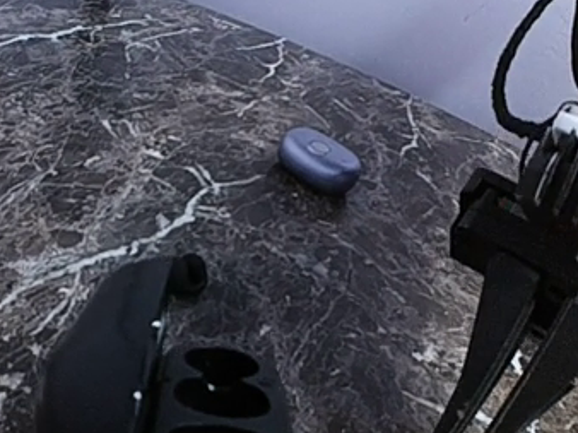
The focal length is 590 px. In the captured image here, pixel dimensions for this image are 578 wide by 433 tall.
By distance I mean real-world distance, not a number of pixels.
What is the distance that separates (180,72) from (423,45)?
1.223 ft

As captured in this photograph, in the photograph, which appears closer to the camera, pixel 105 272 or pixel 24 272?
pixel 24 272

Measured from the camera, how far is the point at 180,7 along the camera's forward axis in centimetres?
69.3

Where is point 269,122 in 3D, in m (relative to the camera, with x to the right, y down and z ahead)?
(-0.016, -0.079, 0.491)

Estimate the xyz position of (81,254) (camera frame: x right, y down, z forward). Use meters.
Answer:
(-0.104, 0.019, 0.283)

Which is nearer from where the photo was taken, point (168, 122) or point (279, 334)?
point (279, 334)

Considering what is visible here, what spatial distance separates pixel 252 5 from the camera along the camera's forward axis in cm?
79.0

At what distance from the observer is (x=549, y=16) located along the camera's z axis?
67.9 centimetres

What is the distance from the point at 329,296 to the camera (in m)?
0.327

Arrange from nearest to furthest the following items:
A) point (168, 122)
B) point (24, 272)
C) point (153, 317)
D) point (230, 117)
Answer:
point (153, 317) < point (24, 272) < point (168, 122) < point (230, 117)

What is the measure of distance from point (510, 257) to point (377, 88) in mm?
504

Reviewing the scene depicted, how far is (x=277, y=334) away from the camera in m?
0.288

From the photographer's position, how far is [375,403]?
27.2cm

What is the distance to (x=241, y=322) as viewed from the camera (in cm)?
28.6

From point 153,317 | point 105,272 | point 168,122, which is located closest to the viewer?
point 153,317

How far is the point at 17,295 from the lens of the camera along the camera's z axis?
0.802ft

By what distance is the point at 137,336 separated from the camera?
0.083 metres

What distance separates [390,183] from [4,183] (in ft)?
0.971

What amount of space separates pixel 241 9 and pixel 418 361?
63.0 cm

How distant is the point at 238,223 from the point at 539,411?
21.7 cm

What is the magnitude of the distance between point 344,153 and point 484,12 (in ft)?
1.333

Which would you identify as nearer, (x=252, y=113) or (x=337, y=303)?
(x=337, y=303)

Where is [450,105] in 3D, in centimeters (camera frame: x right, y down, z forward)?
(22.1, -14.7, 76.8)
